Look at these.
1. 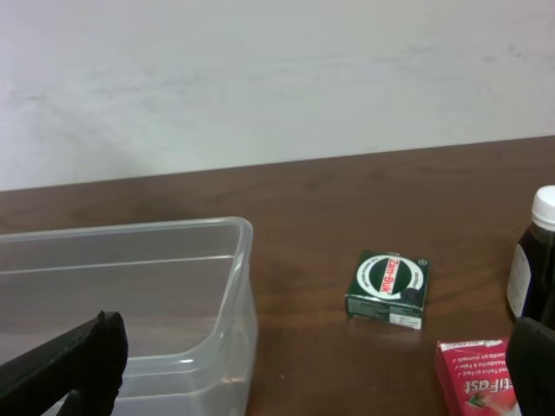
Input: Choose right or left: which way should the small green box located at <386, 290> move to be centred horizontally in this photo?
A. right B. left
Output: B.
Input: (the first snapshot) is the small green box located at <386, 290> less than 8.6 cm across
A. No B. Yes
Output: B.
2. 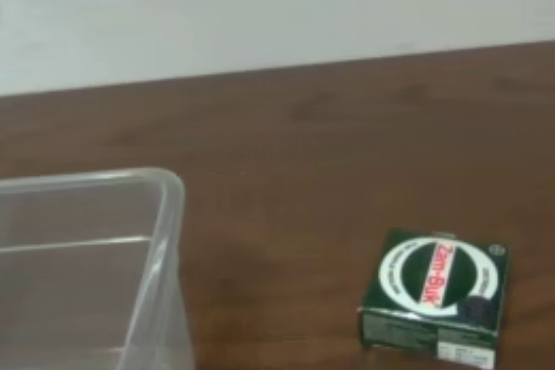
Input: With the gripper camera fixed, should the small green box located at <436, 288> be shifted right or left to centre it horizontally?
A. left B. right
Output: A.
